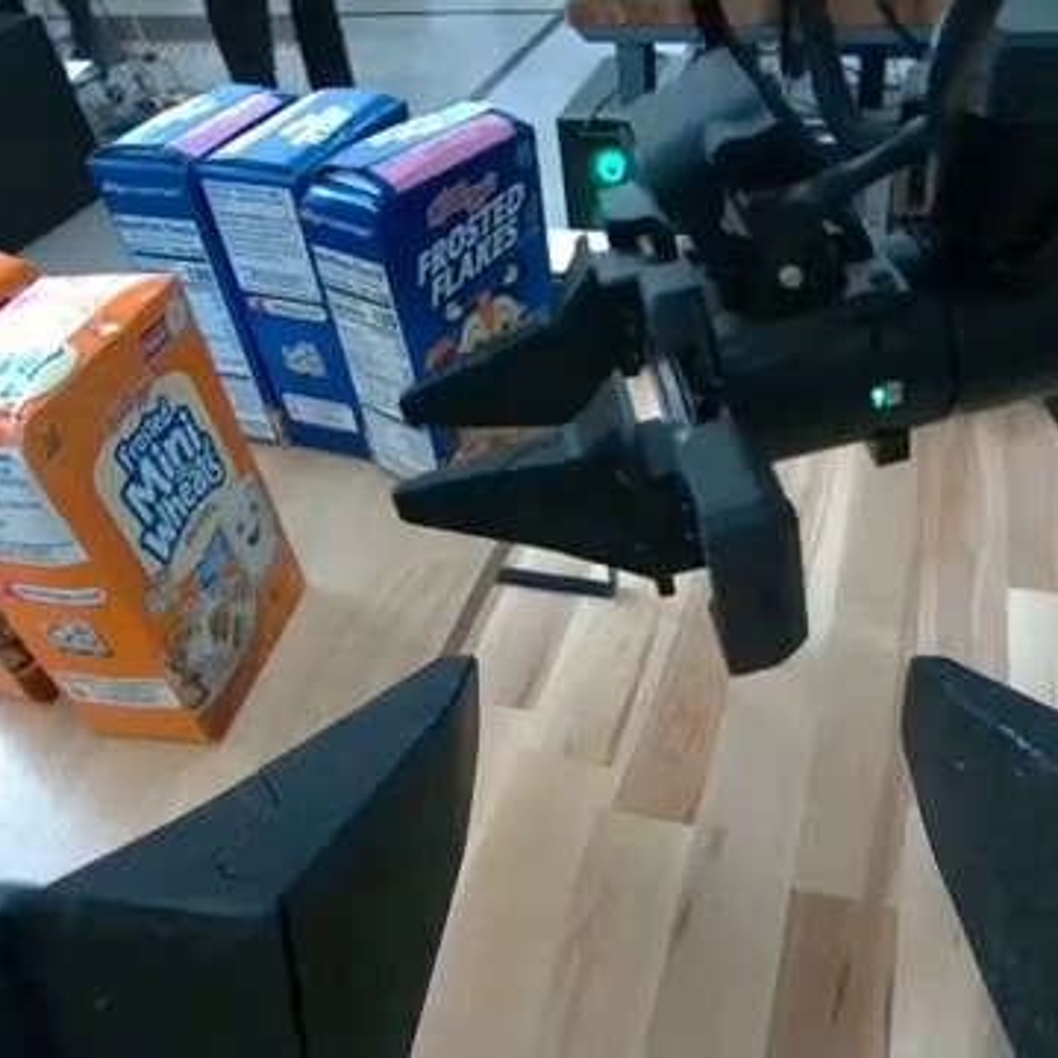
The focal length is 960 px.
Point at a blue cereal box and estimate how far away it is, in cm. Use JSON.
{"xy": [254, 174], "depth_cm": 31.1}
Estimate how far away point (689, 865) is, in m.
0.406
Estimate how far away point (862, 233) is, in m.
0.253
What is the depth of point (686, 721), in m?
0.463
